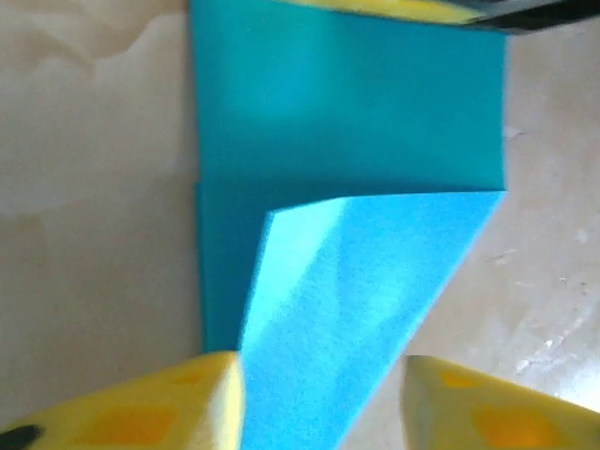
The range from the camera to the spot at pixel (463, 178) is 6.1 in.
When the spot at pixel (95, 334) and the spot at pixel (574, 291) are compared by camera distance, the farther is the spot at pixel (574, 291).
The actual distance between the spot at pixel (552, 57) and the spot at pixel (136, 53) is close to 5.8 in.
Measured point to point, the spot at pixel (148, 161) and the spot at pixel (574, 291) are 6.3 in apart.
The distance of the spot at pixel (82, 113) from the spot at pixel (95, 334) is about 1.8 in.
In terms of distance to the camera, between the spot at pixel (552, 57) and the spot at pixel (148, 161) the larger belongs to the spot at pixel (552, 57).
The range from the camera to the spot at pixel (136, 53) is 4.3 in.
